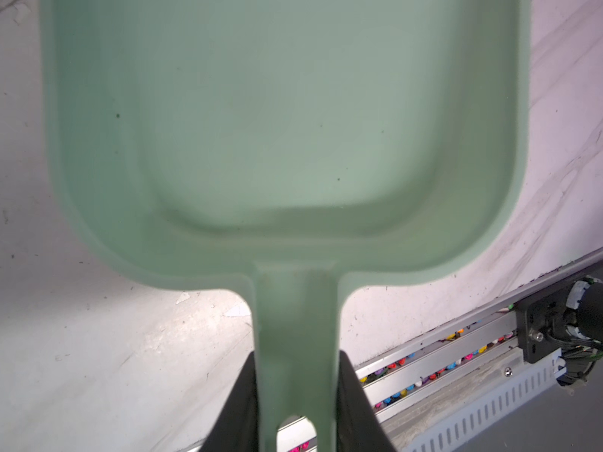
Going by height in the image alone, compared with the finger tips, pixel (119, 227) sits higher.
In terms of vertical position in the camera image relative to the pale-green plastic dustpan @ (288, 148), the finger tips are further down.
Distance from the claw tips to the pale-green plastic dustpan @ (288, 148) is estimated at 0.078 m.
